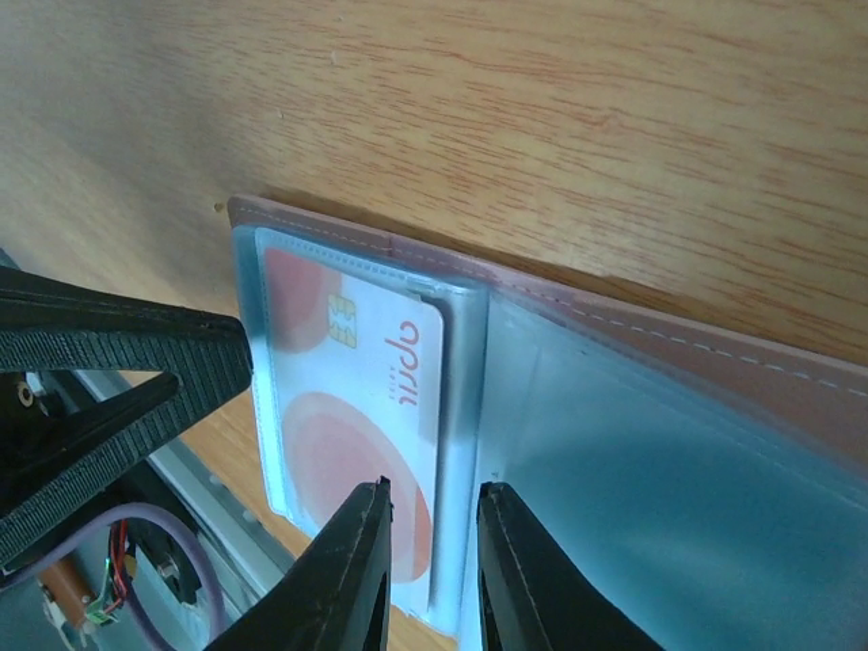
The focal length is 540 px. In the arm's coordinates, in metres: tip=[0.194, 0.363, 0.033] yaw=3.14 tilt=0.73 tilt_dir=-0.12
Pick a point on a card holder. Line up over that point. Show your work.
Card holder: pixel (688, 455)
Spot straight below the gripper: (490, 466)
Error right in the picture ≈ 0.035 m
Error up in the picture ≈ 0.017 m
Picture right, in the arm's axes = (cos(yaw), sin(yaw)) = (cos(3.14), sin(3.14)) = (-1.000, 0.002)
Picture up, in the arm's axes = (-sin(yaw), cos(yaw)) = (-0.002, -1.000)
Move = error right × picture right + error up × picture up = 0.035 × (-1.000, 0.002) + 0.017 × (-0.002, -1.000) = (-0.035, -0.017) m
Goal = tip + move = (0.194, 0.363) + (-0.035, -0.017) = (0.159, 0.346) m
Distance to move = √((-0.035)² + (-0.017)²) = 0.039 m
Lined up to begin with (within 0.02 m)? 0.039 ≥ 0.02, so no
